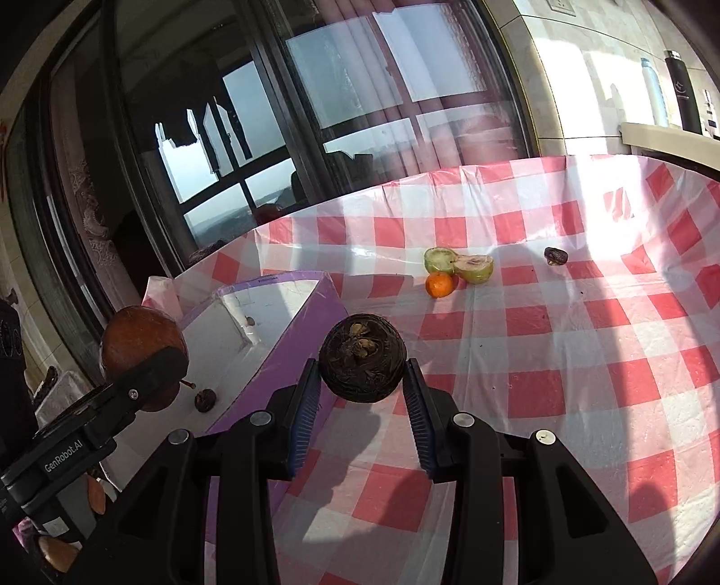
[request] Of the two, the spot at pixel column 143, row 406 and the spot at pixel column 295, row 238, which one is farther back?
[reply] The spot at pixel column 295, row 238
[request] Depth of the spot at pixel column 445, row 268 from the viewer?
[reply] About 17in
[request] Need the farther of the spot at pixel column 362, row 397 and the spot at pixel column 327, row 289 from the camera.
[reply] The spot at pixel column 327, row 289
[request] Tell me the distance between the camera and the spot at pixel column 506, row 93.
[reply] About 19in
[request] From where this photo was taken, how far away is the spot at pixel column 439, row 346?
[reply] About 13in
